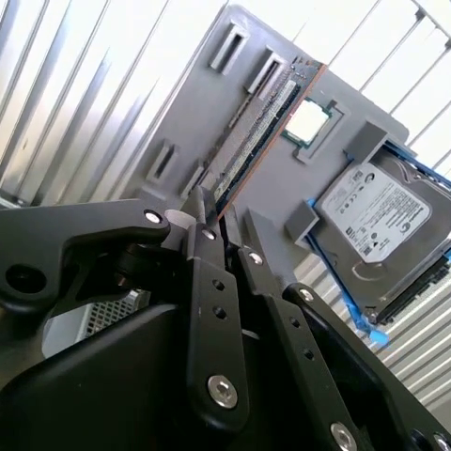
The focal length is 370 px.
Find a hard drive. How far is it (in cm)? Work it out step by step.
Position in the image: (386, 226)
Edge pixels: (340, 282), (435, 179)
Span in the image = sqrt((435 - 340)**2 + (282 - 179)**2) = 140 px
True span ~ 10.2 cm
Depth = focal length * true span / span in the image = 370 * 10.2 / 140 = 27.0 cm
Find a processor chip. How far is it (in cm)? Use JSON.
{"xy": [305, 123], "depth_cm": 32.6}
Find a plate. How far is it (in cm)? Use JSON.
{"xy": [203, 103], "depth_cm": 32.6}
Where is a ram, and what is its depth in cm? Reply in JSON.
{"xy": [260, 123], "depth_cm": 14.0}
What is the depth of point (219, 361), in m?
0.069
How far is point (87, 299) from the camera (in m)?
0.098
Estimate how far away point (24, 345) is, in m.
0.066
